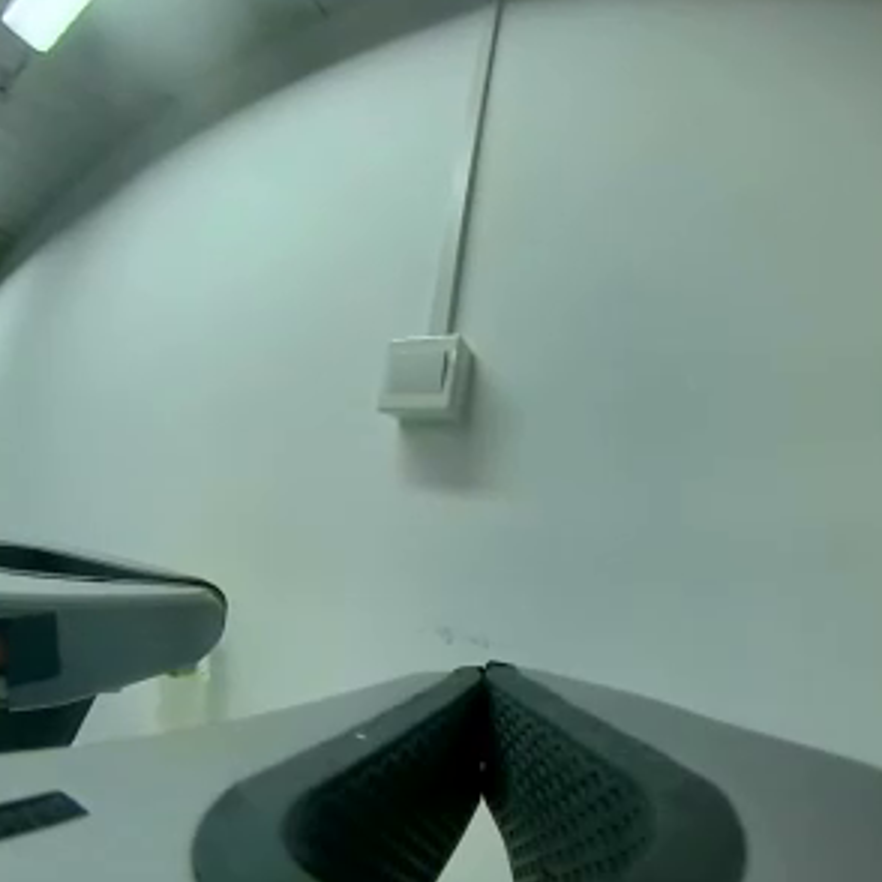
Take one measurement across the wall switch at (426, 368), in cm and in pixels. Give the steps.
Real size: about 9.0 cm
Endpoints: (426, 337), (426, 421)
Size in the image = 421 - 337 = 84 px
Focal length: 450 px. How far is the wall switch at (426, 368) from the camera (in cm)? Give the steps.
Distance = focal length * real size / size in the image = 450 * 9.0 / 84 = 48.2 cm
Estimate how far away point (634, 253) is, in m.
0.474
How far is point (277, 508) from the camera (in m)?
0.543
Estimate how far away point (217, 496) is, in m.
0.591
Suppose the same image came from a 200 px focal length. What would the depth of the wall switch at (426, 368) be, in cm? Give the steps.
Distance = focal length * real size / size in the image = 200 * 9.0 / 84 = 21.4 cm
